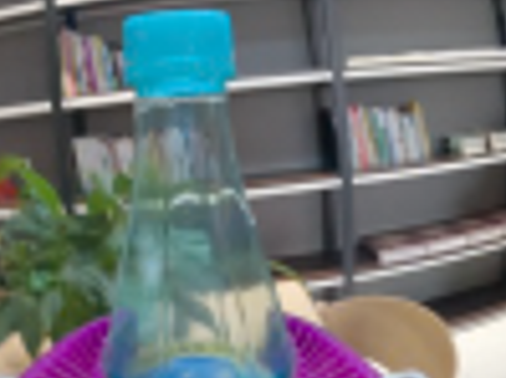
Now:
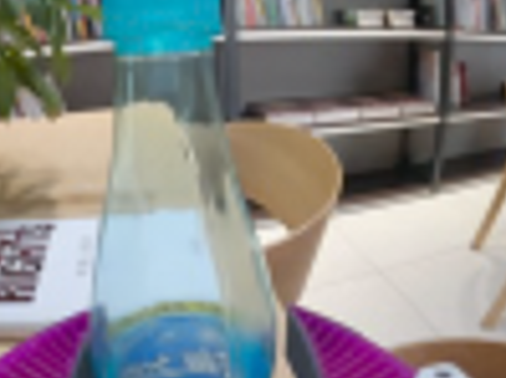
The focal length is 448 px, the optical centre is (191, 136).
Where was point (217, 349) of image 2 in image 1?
moved
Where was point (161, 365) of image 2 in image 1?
moved
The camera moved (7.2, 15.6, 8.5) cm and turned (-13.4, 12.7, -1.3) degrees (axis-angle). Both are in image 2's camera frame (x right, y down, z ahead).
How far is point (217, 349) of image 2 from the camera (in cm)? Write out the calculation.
Match in image 1: it moved, so can't triangulate
Depth ≈ 11.2 cm
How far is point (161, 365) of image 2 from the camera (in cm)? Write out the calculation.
Match in image 1: it moved, so can't triangulate
Depth ≈ 11.1 cm
